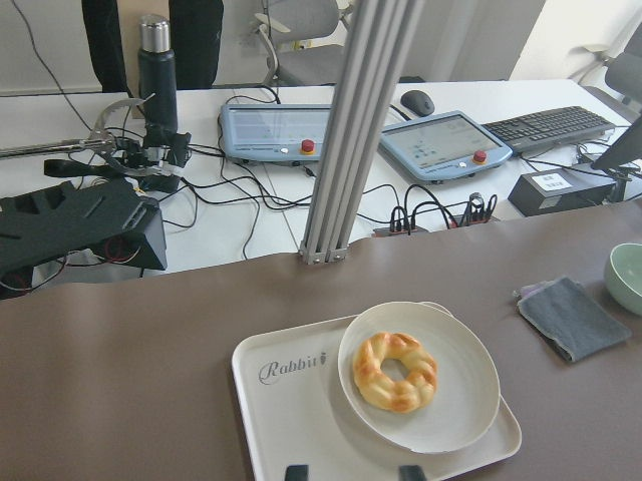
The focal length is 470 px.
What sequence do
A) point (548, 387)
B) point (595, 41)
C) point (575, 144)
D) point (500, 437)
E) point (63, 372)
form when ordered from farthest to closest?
point (595, 41)
point (575, 144)
point (548, 387)
point (500, 437)
point (63, 372)

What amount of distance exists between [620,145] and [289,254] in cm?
71.5

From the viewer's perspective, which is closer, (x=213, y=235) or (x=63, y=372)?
(x=63, y=372)

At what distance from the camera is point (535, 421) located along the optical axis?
575 millimetres

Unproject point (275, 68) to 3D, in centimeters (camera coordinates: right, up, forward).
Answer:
(-19.6, 74.4, 198.6)

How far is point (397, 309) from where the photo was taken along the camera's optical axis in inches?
24.71

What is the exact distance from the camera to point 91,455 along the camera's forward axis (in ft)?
1.523

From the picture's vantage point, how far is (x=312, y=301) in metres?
0.642

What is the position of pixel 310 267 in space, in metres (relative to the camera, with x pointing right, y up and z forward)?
(-0.016, -0.035, 0.684)

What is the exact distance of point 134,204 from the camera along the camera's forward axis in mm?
676

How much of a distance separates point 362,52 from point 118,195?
16.45 inches

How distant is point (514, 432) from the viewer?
554mm

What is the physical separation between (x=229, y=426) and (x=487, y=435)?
300mm

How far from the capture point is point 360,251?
0.723 metres

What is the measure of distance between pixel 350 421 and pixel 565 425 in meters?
0.274

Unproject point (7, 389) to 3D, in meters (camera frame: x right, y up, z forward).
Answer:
(-0.334, -0.156, 0.493)

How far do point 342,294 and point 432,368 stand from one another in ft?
0.528

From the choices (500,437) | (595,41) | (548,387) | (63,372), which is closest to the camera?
(63,372)

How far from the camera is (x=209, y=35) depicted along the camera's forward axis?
51.19 inches

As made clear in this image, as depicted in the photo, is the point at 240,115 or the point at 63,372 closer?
the point at 63,372

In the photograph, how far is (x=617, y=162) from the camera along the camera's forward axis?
3.233ft

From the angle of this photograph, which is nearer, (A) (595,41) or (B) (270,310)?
(B) (270,310)

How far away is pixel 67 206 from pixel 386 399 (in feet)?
1.655
